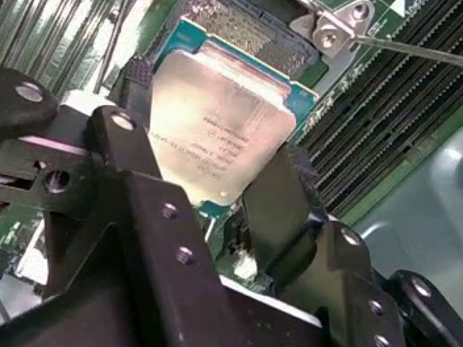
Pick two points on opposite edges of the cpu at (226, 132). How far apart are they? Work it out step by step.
True size ≈ 4.2 cm
Opposite edges: (151, 84), (270, 160)
Size in pixels = √((270 − 151)² + (160 − 84)²) = 141 px
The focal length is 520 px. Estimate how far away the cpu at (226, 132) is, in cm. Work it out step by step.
Depth = focal length × true size ÷ size in pixels = 520 × 4.2 ÷ 141 = 15.5 cm
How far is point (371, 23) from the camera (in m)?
0.18
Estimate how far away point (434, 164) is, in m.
0.20
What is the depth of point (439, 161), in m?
0.20
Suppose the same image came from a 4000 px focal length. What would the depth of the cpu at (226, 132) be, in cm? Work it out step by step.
Depth = focal length × true size ÷ size in pixels = 4000 × 4.2 ÷ 141 = 119.1 cm
